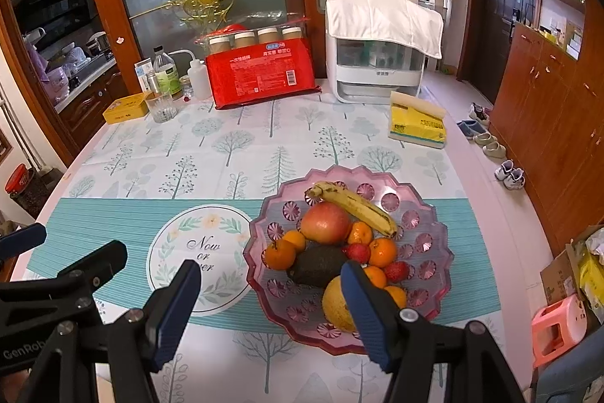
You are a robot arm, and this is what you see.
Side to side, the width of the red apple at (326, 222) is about 63 mm.
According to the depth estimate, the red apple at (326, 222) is 328 mm from the camera.
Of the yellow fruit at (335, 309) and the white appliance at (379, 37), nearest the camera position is the yellow fruit.
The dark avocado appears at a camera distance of 306 mm.
